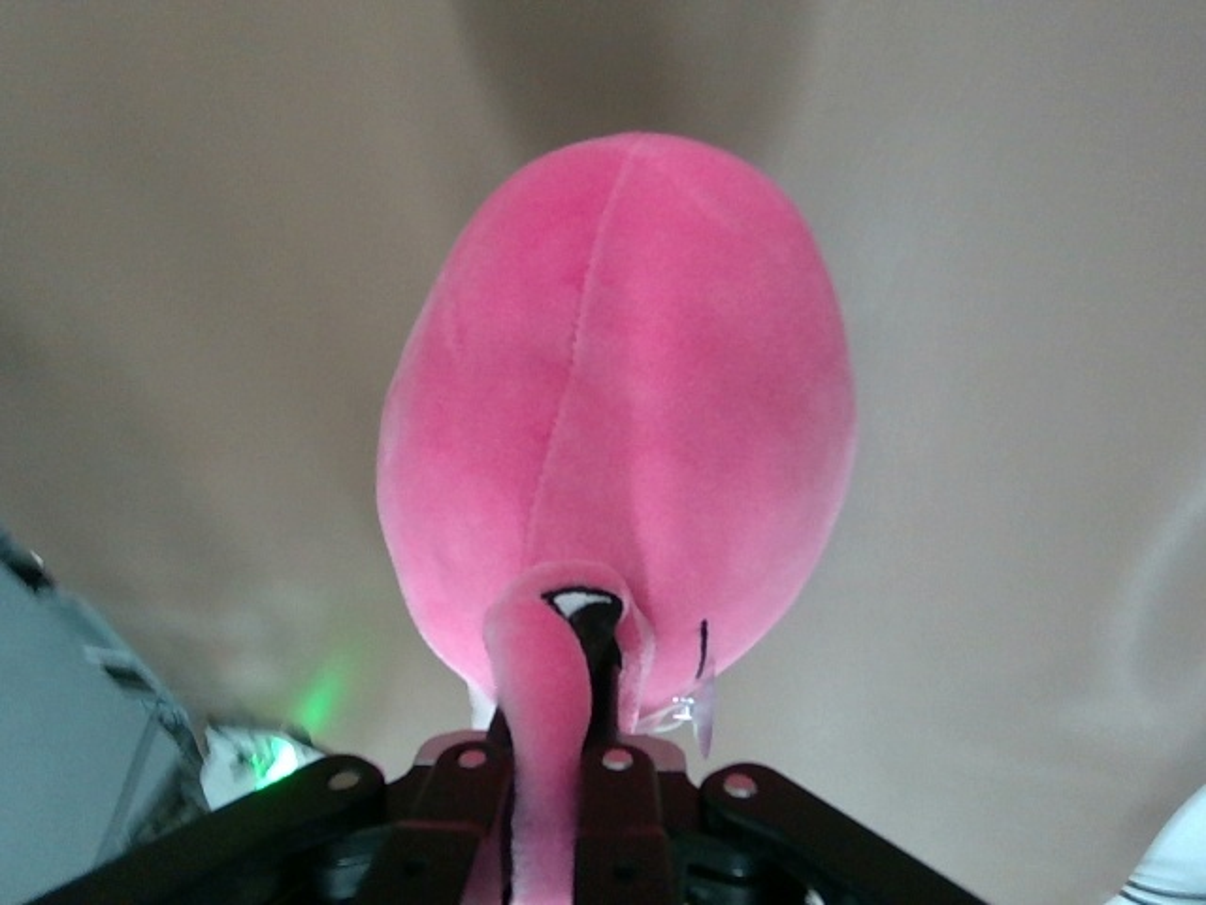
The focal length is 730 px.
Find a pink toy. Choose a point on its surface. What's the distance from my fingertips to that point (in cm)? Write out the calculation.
Where the fingertips would meet: at (562, 736), depth ≈ 16.4 cm
Pink toy: at (617, 419), depth ≈ 15.6 cm
Ahead = object depth - fingertip depth = 15.6 - 16.4 = -0.8 cm
Right of the fingertips ≈ 1.2 cm
Down from the fingertips ≈ -7.1 cm
Total distance = √(ahead² + right² + down²) = √((-0.8)² + 1.2² + (-7.1)²) = 7.2 cm
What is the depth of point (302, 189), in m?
0.420
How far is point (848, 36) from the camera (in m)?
0.307
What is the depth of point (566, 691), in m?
0.121
